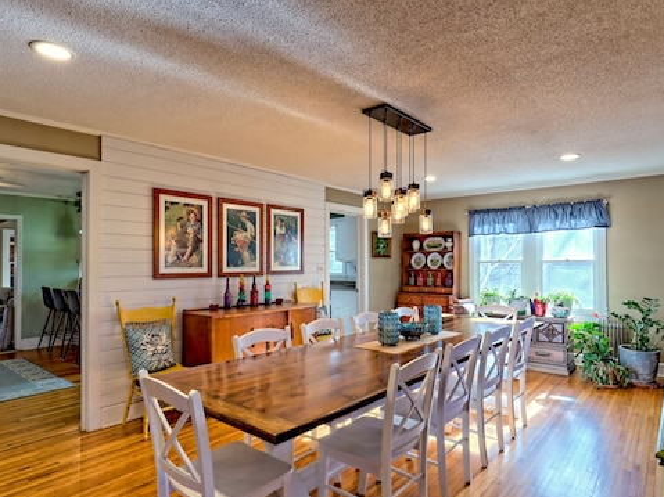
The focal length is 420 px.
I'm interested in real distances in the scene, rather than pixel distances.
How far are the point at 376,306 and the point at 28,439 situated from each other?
4.36 metres

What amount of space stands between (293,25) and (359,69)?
1.66ft

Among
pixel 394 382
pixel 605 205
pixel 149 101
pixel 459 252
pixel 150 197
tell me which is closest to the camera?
pixel 394 382

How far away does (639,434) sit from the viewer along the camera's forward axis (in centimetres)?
314

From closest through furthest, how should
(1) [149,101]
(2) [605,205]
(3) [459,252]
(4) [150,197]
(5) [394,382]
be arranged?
(5) [394,382] → (1) [149,101] → (4) [150,197] → (2) [605,205] → (3) [459,252]

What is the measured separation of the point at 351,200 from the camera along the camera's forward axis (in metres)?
5.90

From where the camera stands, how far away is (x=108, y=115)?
10.1 ft

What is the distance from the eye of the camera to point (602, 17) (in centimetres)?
169

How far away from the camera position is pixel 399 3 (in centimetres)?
165

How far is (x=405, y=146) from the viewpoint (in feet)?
12.1

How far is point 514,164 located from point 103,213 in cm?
389

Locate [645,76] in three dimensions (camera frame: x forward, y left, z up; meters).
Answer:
(2.23, -1.71, 0.94)

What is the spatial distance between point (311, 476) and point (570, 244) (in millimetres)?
4649

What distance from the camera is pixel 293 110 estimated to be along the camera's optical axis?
2851 mm

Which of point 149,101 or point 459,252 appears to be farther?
point 459,252

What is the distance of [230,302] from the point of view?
4.25 metres

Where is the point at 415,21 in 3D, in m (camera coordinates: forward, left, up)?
(1.76, -0.35, 0.95)

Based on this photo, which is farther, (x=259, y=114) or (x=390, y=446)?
(x=259, y=114)

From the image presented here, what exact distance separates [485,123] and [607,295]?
11.1 feet

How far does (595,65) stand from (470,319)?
2523 millimetres

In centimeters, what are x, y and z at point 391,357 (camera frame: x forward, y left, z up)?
(246, -36, -65)

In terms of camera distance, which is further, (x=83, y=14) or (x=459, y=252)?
(x=459, y=252)

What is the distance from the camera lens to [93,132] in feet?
11.3
